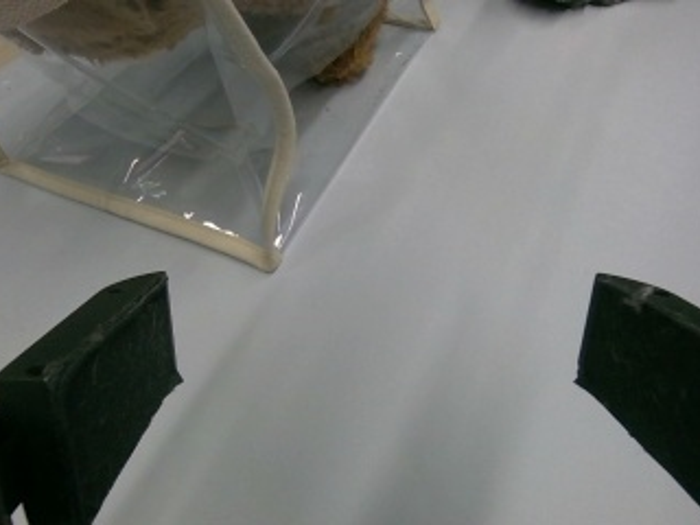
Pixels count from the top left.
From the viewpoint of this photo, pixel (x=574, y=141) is 29.5 centimetres away.
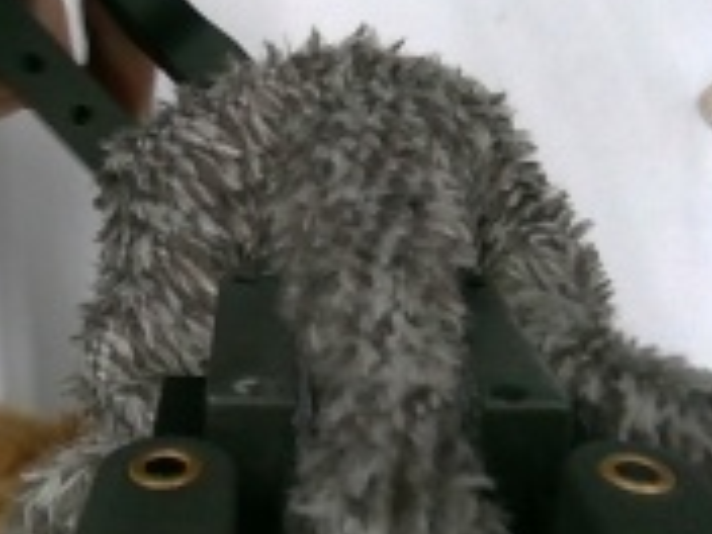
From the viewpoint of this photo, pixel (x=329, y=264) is 8.7 centimetres away.
